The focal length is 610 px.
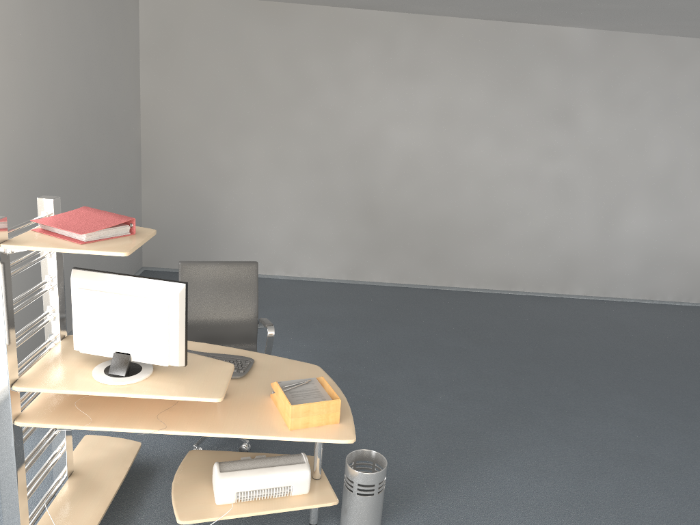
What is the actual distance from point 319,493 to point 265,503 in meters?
0.26

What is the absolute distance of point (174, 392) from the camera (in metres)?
2.47

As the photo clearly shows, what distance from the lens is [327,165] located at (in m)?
6.75

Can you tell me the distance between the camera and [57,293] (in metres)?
2.80

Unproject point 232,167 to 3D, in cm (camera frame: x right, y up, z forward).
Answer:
(-131, 106, 673)

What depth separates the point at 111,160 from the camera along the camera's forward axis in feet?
18.9

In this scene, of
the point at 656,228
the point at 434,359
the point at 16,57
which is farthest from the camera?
the point at 656,228

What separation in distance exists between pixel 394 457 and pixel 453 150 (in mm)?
3998

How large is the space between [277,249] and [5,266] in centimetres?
470

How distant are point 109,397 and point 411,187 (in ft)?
15.5

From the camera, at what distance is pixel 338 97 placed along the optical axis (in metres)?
6.56

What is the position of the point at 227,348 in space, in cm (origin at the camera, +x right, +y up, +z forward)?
(-67, -47, 330)

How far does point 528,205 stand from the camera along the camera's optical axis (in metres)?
6.93

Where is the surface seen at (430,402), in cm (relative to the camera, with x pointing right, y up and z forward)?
(59, -102, 442)

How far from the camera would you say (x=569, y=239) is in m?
7.05

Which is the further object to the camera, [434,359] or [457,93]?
[457,93]

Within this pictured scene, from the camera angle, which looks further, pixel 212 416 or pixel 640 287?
pixel 640 287

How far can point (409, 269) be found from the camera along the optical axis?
7099mm

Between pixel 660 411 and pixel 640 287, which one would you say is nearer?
pixel 660 411

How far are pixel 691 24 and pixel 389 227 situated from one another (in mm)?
3524

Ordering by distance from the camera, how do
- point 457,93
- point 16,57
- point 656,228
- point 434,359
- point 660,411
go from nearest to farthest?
point 16,57 → point 660,411 → point 434,359 → point 457,93 → point 656,228

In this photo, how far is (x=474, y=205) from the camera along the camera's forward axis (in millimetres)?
6917

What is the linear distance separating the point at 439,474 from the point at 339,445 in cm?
64
